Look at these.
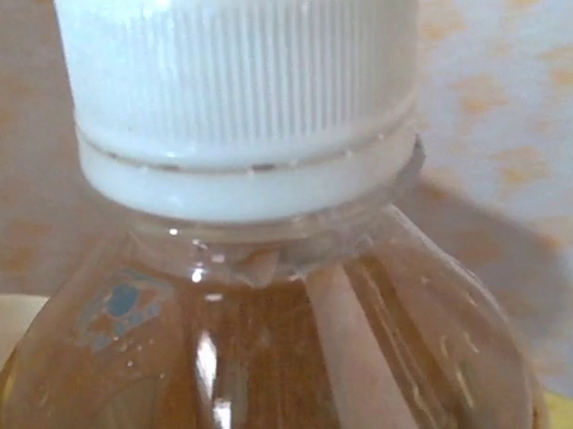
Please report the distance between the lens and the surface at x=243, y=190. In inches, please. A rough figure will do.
Approx. 3 inches.

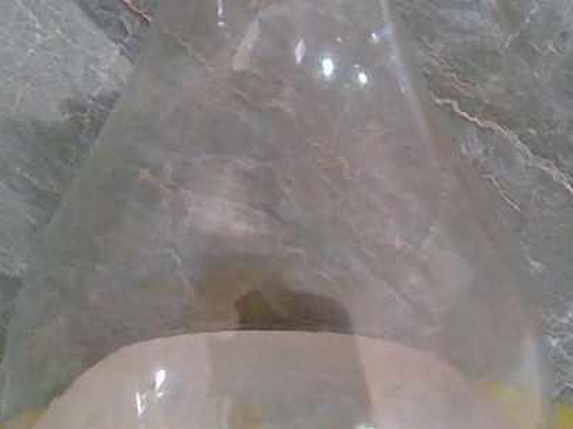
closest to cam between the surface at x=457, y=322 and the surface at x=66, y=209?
The surface at x=66, y=209.

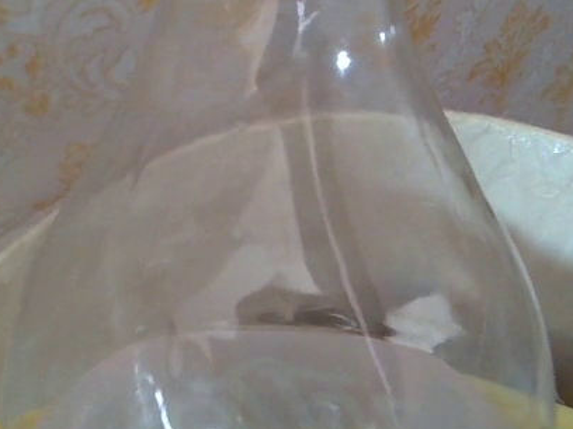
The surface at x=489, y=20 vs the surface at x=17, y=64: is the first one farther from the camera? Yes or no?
Yes.

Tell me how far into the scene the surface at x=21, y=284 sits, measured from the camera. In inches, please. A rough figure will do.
Approx. 7 inches.

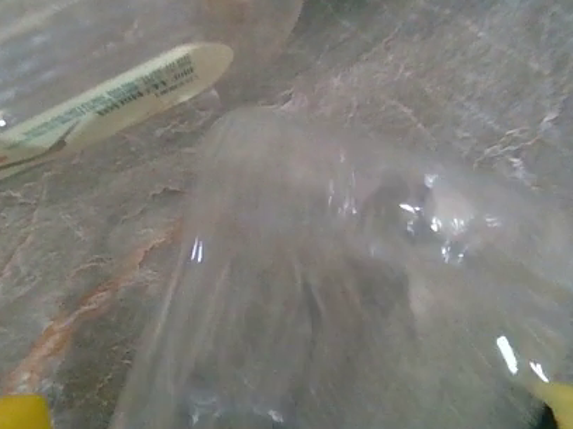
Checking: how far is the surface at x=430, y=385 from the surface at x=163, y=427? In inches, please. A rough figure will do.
Approx. 2 inches.

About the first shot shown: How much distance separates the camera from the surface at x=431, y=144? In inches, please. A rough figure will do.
Approx. 26 inches.

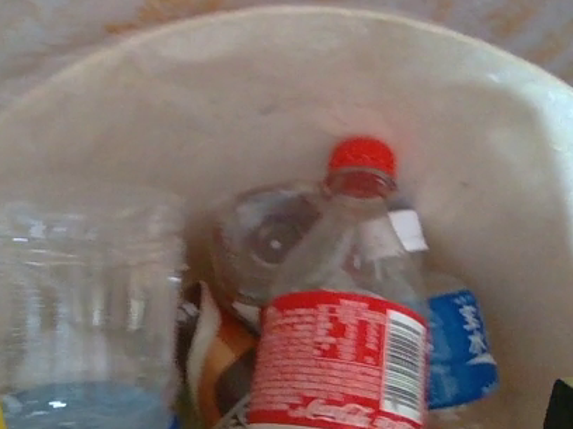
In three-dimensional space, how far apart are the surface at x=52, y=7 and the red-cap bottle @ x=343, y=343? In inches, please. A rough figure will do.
Approx. 5 inches.

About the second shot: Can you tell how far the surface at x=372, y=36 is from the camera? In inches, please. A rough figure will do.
Approx. 4 inches.

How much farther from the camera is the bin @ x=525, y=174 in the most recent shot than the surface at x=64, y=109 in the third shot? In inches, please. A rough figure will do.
2 inches.

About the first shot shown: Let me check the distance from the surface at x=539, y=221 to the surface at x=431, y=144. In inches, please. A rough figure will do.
Approx. 6 inches.

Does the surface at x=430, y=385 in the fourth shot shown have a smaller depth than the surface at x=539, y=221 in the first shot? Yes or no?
Yes.

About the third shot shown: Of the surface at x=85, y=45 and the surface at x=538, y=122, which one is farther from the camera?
The surface at x=538, y=122.

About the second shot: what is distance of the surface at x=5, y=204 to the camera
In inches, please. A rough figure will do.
Approx. 3 inches.

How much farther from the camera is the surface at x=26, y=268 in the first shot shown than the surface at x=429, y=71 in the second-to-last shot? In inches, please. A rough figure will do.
12 inches.

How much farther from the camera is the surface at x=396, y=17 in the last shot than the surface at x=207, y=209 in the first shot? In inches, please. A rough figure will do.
5 inches.

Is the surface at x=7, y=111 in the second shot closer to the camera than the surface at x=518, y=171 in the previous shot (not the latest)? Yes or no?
Yes.

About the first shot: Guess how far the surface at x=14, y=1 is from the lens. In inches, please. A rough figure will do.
Approx. 12 inches.

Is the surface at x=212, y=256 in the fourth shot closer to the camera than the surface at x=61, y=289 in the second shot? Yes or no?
No.

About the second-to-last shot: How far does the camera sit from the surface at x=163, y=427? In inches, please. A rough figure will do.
Approx. 5 inches.

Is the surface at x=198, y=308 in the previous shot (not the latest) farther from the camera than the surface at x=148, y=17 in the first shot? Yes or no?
Yes.

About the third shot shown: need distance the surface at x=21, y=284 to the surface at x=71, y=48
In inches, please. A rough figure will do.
Approx. 3 inches.

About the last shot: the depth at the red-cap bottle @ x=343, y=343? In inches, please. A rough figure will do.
Approx. 7 inches.

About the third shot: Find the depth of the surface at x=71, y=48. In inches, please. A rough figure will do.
Approx. 6 inches.

